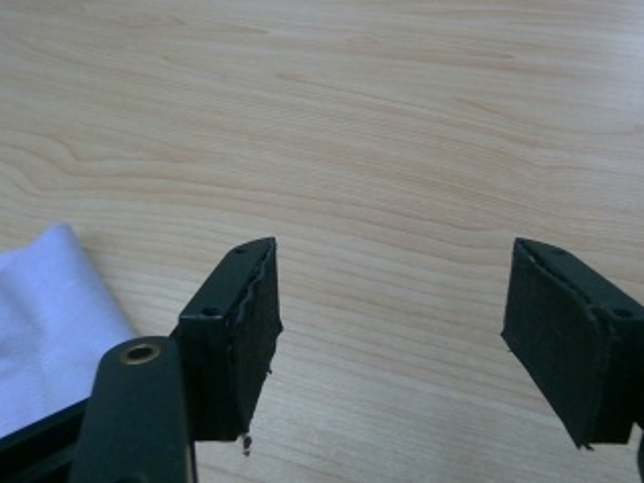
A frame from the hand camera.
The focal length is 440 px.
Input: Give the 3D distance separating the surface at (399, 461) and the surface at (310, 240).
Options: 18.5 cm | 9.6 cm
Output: 9.6 cm
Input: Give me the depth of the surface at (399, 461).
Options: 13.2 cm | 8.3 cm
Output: 13.2 cm
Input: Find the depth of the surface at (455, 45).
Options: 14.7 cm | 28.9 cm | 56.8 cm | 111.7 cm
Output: 28.9 cm
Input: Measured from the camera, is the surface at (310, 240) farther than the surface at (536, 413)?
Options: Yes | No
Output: Yes
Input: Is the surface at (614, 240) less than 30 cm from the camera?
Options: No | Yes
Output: Yes
